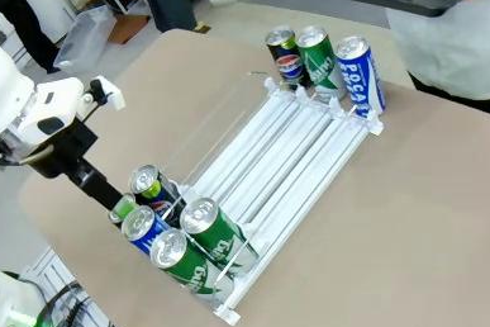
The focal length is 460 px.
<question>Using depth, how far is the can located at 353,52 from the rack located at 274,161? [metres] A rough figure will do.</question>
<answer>0.22</answer>
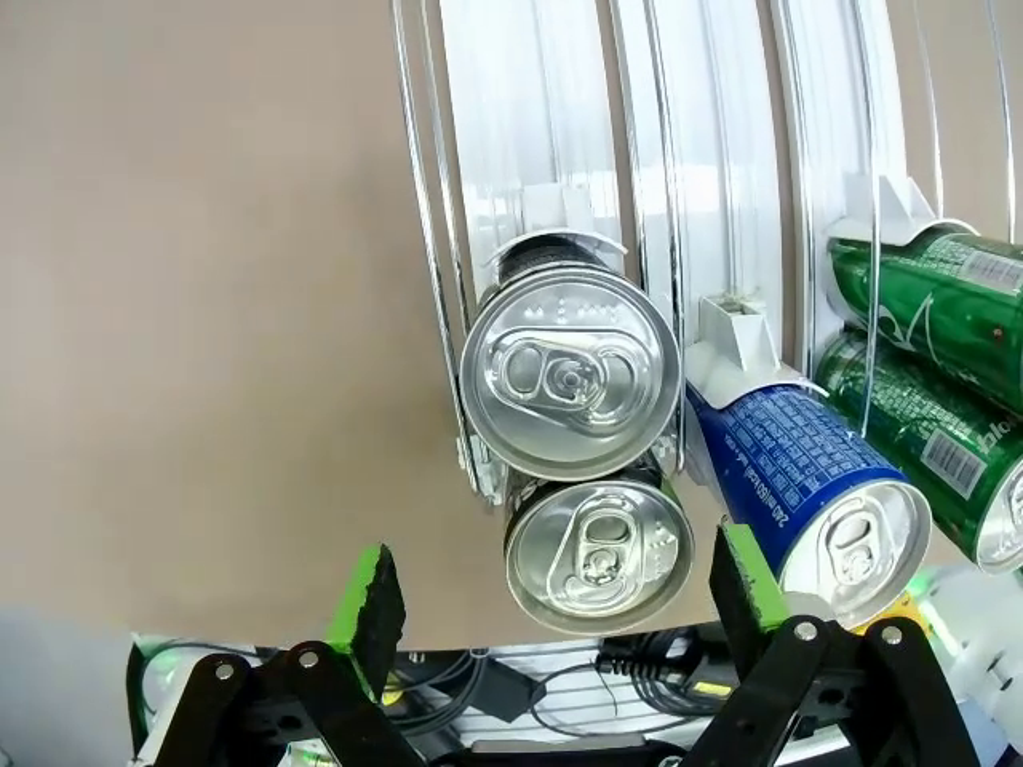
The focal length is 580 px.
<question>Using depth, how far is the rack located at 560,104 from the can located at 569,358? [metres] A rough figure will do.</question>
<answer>0.14</answer>
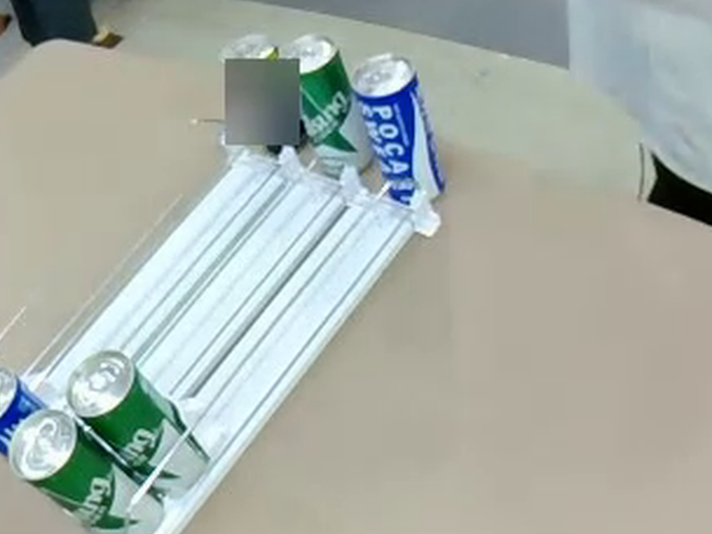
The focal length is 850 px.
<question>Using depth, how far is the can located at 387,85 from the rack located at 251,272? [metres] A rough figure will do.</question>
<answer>0.21</answer>
